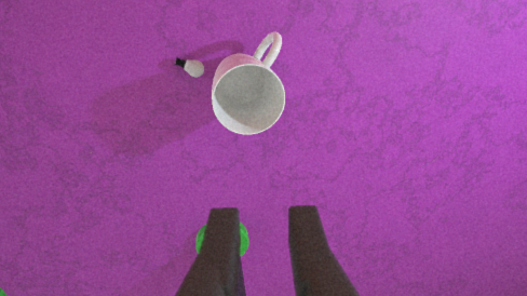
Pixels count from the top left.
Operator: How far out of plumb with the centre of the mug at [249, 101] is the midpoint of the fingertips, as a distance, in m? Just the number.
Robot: 0.06
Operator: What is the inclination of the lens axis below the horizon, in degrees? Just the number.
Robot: 60
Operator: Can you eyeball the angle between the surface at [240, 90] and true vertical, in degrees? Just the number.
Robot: 90
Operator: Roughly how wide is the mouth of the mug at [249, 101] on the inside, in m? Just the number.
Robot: 0.08
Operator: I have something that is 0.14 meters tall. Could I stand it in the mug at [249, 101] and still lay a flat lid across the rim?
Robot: No
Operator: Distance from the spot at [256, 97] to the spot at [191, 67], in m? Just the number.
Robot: 0.09
